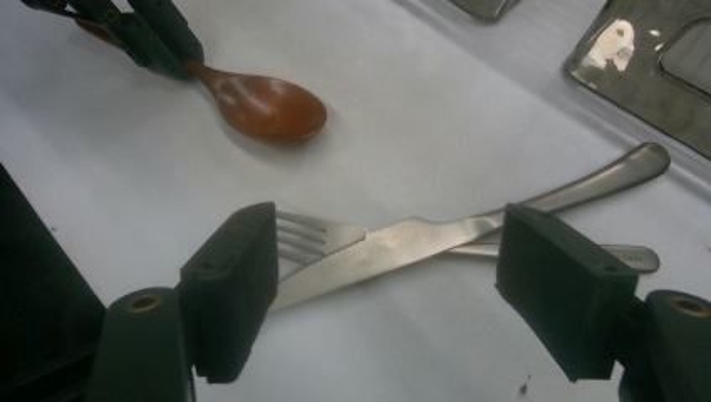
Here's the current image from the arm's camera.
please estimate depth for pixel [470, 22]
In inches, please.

About 9.0 inches from the camera.

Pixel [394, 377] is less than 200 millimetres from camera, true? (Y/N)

Y.

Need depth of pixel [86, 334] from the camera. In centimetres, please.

About 17.0 centimetres from the camera.

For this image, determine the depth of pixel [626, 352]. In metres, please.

The camera is 0.066 metres from pixel [626, 352].

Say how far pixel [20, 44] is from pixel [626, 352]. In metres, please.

Around 0.329 metres, point to point.

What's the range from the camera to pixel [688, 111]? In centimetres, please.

Around 18.2 centimetres.

